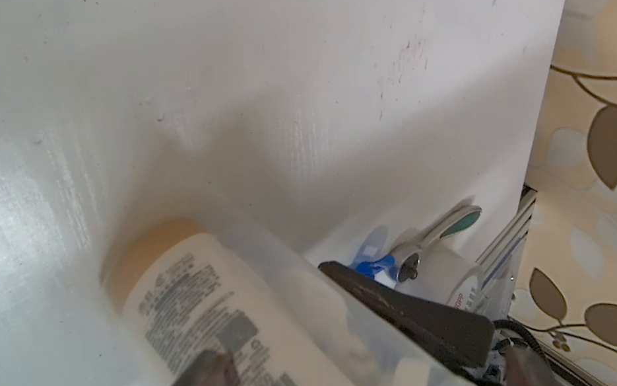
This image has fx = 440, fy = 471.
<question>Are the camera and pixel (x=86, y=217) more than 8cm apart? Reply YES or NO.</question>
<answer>YES</answer>
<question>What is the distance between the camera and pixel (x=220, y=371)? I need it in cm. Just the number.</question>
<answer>9.3</answer>
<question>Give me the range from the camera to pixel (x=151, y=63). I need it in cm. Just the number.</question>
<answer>16.6</answer>
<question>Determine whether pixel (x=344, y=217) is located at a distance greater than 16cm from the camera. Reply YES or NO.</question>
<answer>YES</answer>
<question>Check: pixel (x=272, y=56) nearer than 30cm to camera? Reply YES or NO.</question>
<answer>YES</answer>
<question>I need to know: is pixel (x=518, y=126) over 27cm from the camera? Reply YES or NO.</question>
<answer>YES</answer>
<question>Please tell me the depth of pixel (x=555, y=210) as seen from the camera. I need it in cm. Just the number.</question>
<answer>63.1</answer>
